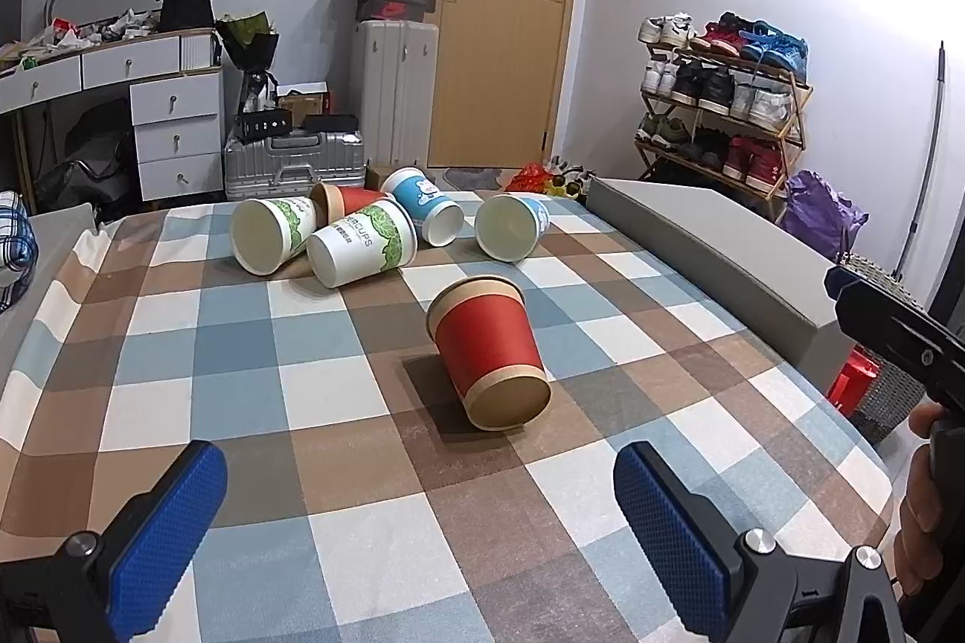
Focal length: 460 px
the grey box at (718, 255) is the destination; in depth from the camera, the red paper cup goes farther
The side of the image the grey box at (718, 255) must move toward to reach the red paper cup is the left.
